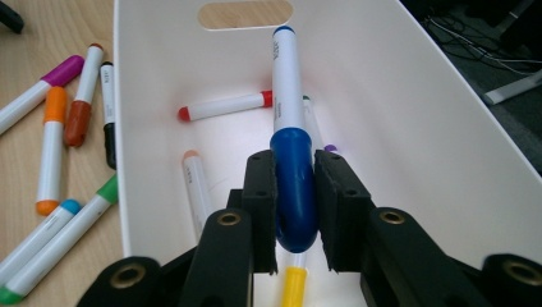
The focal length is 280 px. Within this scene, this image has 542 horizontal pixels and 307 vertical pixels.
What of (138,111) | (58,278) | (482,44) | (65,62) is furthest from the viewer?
(482,44)

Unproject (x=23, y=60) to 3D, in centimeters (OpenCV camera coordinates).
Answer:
(-27.2, -10.2, 30.4)

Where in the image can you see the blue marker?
[288,90]

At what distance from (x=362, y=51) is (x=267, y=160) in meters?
0.175

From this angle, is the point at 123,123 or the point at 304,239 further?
the point at 123,123

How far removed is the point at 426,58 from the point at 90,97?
0.301m

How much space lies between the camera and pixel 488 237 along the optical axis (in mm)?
162

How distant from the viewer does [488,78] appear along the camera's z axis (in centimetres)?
145.4

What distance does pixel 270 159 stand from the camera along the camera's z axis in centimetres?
10.5

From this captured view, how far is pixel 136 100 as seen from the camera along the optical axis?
0.149 meters

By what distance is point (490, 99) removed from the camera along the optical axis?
1.338 m

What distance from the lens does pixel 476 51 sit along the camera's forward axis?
1.558m

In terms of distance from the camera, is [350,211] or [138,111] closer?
[350,211]

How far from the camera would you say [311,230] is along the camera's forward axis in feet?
0.304

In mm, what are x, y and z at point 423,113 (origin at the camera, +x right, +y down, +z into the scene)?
(104, -27, 187)

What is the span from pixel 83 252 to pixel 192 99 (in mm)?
166

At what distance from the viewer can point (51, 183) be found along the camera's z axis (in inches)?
9.06

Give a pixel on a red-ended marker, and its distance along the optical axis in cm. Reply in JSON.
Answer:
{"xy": [225, 105], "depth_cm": 29.0}

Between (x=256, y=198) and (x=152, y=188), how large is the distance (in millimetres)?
95
